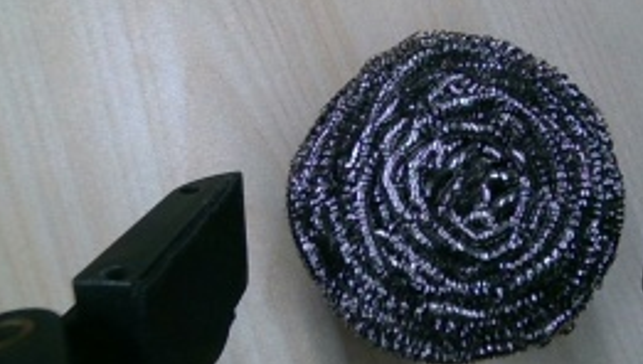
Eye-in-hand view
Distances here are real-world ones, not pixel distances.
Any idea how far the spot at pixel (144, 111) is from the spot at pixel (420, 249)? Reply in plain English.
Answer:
My estimate is 80mm.
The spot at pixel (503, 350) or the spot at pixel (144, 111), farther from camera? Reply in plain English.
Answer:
The more distant is the spot at pixel (144, 111).
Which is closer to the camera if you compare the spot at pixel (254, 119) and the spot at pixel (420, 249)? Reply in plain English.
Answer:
The spot at pixel (420, 249) is the nearer one.
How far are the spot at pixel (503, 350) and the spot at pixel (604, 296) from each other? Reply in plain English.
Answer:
They're about 43mm apart.
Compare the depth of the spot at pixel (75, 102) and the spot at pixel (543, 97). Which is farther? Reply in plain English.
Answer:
It would be the spot at pixel (75, 102).
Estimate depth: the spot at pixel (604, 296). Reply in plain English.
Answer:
117mm.
